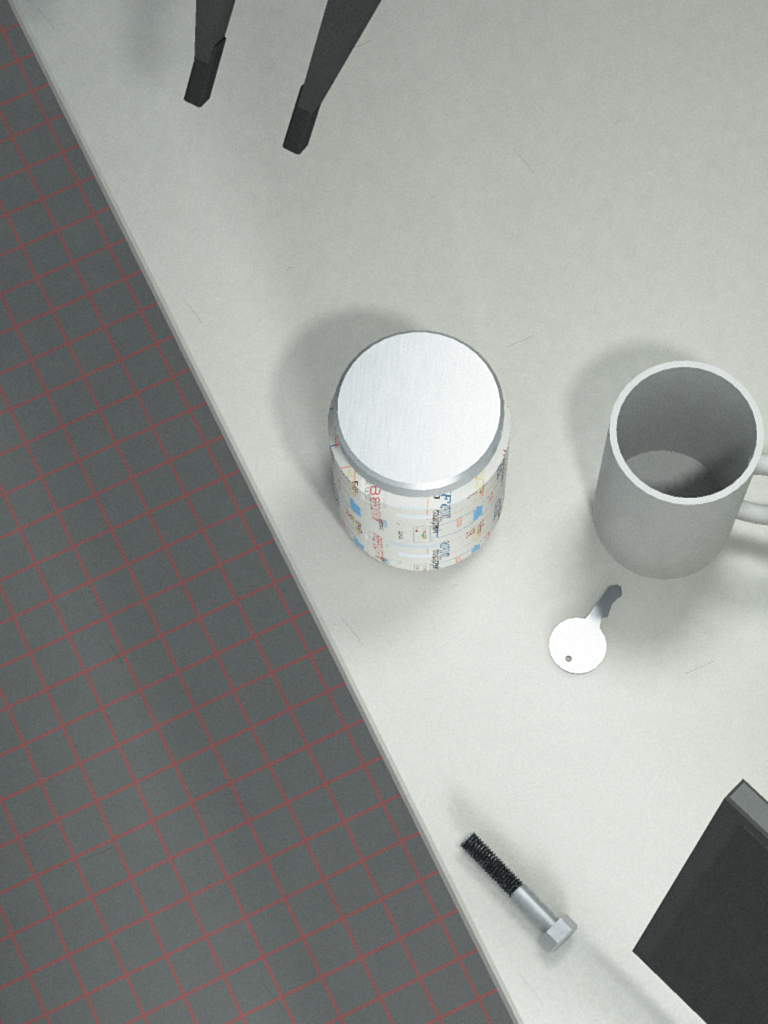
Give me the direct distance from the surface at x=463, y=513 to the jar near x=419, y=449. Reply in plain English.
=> The vector from the surface at x=463, y=513 to the jar near x=419, y=449 has a length of 4.8 centimetres.
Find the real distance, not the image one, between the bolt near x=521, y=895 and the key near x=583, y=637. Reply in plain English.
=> The actual distance between the bolt near x=521, y=895 and the key near x=583, y=637 is close to 13.0 centimetres.
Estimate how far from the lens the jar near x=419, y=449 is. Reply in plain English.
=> The jar near x=419, y=449 appears at a camera distance of 99.5 centimetres.
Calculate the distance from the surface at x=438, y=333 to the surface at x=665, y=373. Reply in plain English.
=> The surface at x=438, y=333 and the surface at x=665, y=373 are 10.4 centimetres apart.
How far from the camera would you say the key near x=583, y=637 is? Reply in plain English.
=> From the lens, the key near x=583, y=637 is about 108.3 centimetres away.
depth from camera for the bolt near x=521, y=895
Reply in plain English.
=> Looking through the camera, the bolt near x=521, y=895 is about 103.4 centimetres away.
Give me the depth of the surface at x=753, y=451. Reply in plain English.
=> The surface at x=753, y=451 appears at a camera distance of 100.7 centimetres.
